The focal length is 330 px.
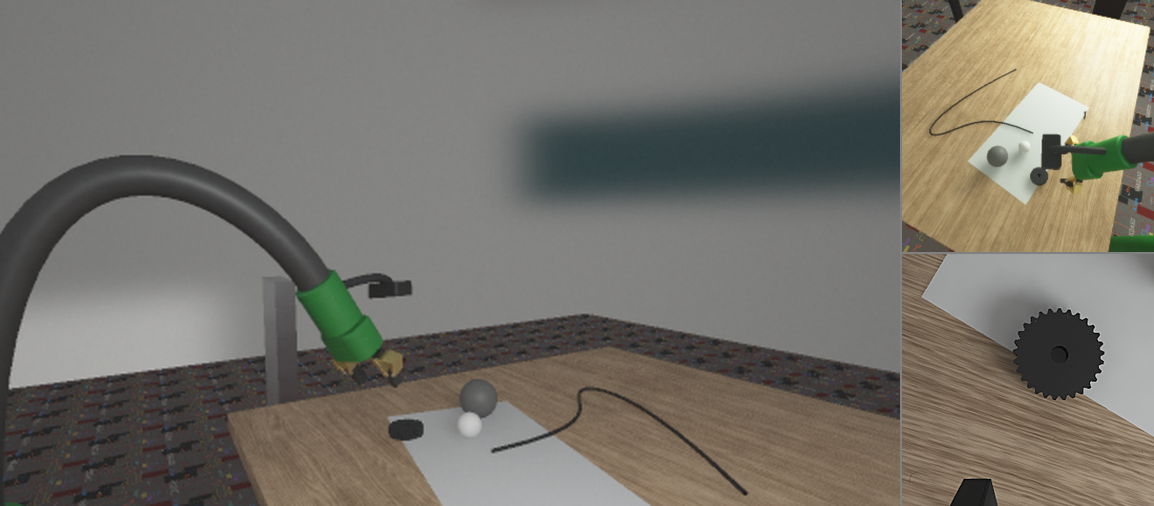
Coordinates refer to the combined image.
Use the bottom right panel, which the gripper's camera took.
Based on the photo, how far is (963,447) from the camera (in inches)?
8.81

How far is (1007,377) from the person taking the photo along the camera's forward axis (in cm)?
22.3

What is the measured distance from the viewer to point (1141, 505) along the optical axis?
0.220 meters

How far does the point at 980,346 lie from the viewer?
8.79 inches

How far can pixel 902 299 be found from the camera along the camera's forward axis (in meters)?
0.225

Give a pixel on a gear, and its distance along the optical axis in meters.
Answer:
(1066, 338), 0.206 meters

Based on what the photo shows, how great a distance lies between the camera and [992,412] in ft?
0.732
